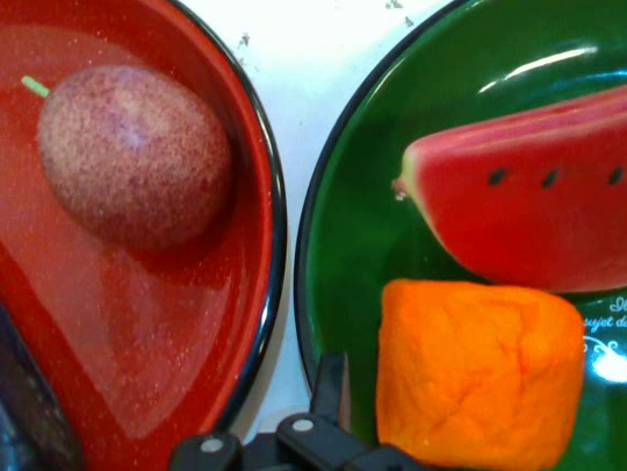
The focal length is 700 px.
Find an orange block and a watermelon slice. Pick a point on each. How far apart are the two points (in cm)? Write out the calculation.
Orange block: pixel (481, 371), depth ≈ 18.4 cm
Watermelon slice: pixel (607, 190), depth ≈ 19.5 cm
Offset across the image ≈ 6.0 cm
Depth offset = 19.5 − 18.4 = 1.1 cm
Straight-line distance = √(offset across the image² + depth offset²) = √(6.0² + 1.1²) = 6.1 cm
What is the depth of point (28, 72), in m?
0.294
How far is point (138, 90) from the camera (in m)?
0.230
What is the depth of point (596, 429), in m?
0.229
